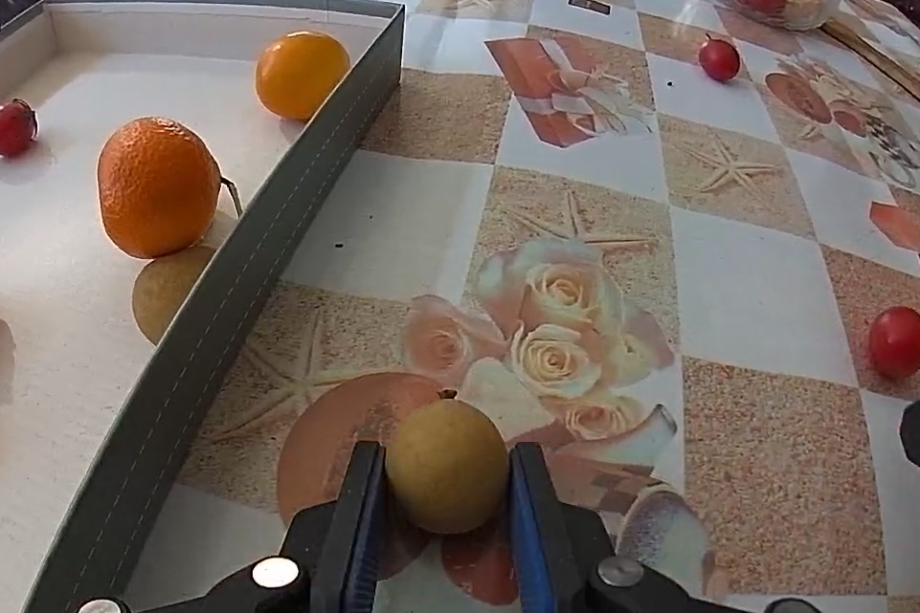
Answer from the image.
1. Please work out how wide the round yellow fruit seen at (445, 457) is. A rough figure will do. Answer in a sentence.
The round yellow fruit seen at (445, 457) is approximately 2 cm in width.
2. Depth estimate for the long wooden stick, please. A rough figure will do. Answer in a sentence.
The camera sees the long wooden stick at a depth of 35 cm.
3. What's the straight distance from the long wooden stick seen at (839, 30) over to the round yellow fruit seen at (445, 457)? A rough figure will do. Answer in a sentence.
Going straight from the long wooden stick seen at (839, 30) to the round yellow fruit seen at (445, 457) covers 47 cm.
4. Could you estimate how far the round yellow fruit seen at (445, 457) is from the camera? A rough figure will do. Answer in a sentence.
The round yellow fruit seen at (445, 457) has a depth from the camera of 11 cm.
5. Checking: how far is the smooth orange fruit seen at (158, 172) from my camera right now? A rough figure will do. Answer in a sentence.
The distance from the camera to the smooth orange fruit seen at (158, 172) is 12 cm.
